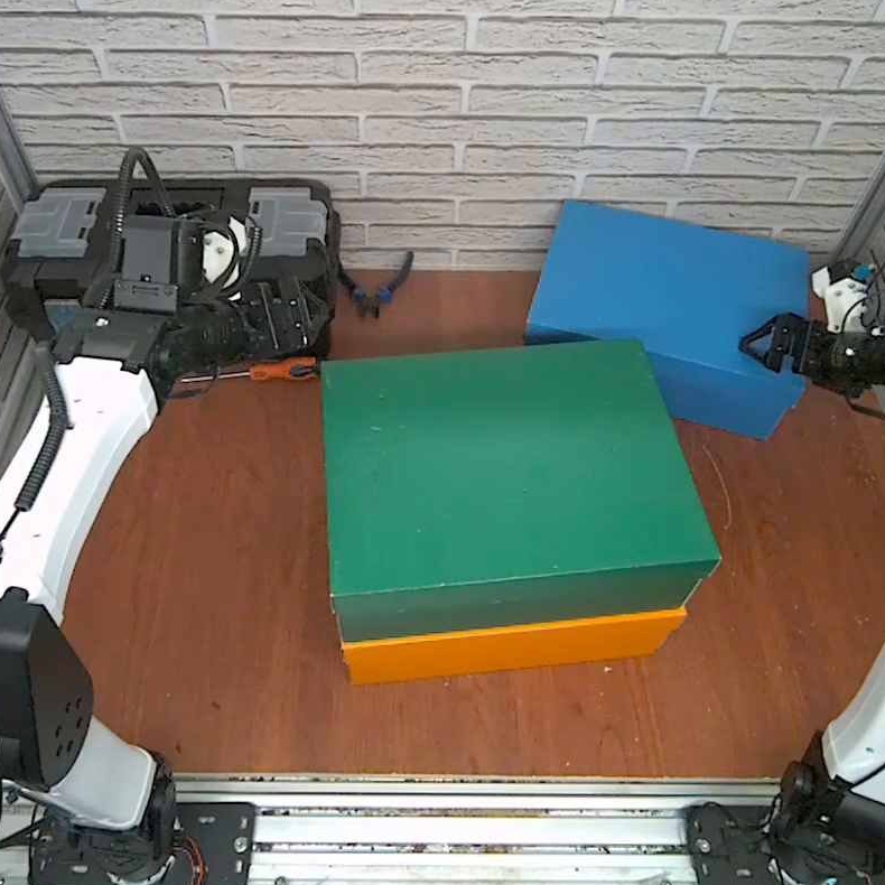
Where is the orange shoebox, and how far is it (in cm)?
(371, 659), 78.3 cm
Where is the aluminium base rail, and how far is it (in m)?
(429, 841), 0.772 m
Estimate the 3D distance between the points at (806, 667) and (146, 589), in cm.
72.7
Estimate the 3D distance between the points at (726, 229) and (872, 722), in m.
0.73
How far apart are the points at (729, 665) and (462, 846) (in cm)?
33.9
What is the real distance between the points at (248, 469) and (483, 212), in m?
0.50
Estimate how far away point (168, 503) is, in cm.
98.2
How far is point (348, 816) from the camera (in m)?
0.78
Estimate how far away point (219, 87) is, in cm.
103.6
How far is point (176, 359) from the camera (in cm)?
59.8
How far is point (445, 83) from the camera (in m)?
1.03
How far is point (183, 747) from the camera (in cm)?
81.4
